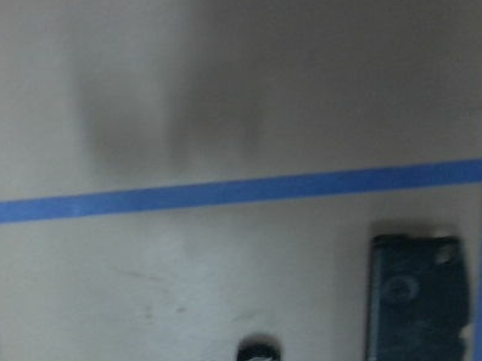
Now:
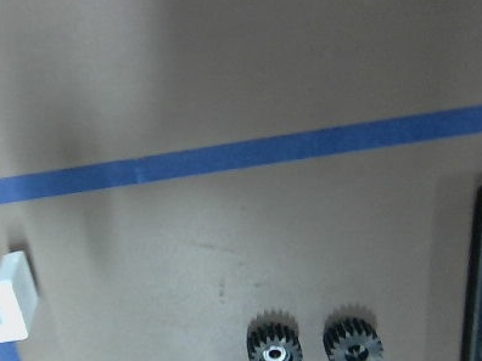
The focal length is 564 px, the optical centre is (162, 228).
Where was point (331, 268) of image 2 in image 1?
[245, 299]
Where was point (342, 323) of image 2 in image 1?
[251, 348]
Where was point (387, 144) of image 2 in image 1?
[293, 195]
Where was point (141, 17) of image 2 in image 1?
[79, 76]
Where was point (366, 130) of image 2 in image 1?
[275, 183]
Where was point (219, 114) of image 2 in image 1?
[147, 162]
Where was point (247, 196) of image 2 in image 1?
[171, 233]
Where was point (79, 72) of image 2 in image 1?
[25, 119]
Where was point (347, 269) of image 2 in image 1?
[259, 301]
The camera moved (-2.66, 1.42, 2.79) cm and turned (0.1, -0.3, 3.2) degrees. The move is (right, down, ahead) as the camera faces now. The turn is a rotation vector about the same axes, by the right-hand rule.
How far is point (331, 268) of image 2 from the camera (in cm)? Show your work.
Match in image 1: (245, 299)
Lens distortion: small
With the camera's turn undone = (245, 299) rotated by (-0.1, 0.3, -3.2) degrees = (252, 295)
Disparity in x = 252 − 331 = -79 px
Pixels from centre = 252 − 162 = 90 px
Depth = (focal length × move right − pixels from centre × move ahead) ÷ disparity = (564 × (-2.66) − 90 × 2.79) ÷ (-79) = (-1500.24 − 251.1) ÷ (-79) = -1751.34 ÷ (-79) = 22.2 cm
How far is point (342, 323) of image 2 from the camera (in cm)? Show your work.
Match in image 1: (251, 348)
Lens distortion: small
With the camera's turn undone = (251, 348) rotated by (-0.1, 0.3, -3.2) degrees = (261, 344)
Disparity in x = 261 − 342 = -81 px
Pixels from centre = 261 − 162 = 99 px
Depth = (focal length × move right − pixels from centre × move ahead) ÷ disparity = (564 × (-2.66) − 99 × 2.79) ÷ (-81) = (-1500.24 − 276.21) ÷ (-81) = -1776.45 ÷ (-81) = 21.9 cm
